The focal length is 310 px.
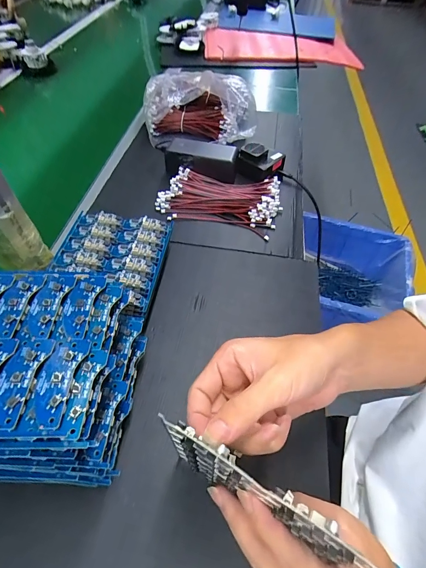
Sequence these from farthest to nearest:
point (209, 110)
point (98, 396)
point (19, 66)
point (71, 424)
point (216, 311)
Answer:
point (19, 66) > point (209, 110) > point (216, 311) > point (98, 396) > point (71, 424)

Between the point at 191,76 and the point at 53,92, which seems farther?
the point at 53,92

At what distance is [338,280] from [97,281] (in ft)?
3.900

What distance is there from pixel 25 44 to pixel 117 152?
0.538 m

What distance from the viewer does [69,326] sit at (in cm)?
24.7

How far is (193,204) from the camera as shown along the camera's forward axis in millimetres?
540

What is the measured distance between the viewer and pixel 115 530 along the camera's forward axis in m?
0.276

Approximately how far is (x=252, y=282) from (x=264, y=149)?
284mm

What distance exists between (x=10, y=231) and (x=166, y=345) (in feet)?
0.704

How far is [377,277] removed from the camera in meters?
1.271

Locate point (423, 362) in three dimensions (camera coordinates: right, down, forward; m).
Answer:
(0.205, 0.076, 0.306)

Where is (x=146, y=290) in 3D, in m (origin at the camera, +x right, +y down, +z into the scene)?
(-0.081, 0.008, 0.383)

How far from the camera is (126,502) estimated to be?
0.938 ft

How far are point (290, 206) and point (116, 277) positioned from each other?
32.4 centimetres

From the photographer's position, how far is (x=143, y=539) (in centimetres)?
27.4

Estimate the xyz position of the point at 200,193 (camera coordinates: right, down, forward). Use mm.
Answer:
(-21, -155, 542)

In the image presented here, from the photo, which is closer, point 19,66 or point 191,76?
point 191,76

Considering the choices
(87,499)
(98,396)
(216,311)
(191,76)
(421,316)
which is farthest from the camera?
(191,76)

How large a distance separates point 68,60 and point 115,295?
3.185 ft

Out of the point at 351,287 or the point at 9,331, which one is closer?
the point at 9,331

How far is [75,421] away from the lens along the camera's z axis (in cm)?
20.7

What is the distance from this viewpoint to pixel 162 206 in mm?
540

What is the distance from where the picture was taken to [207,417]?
0.701 feet
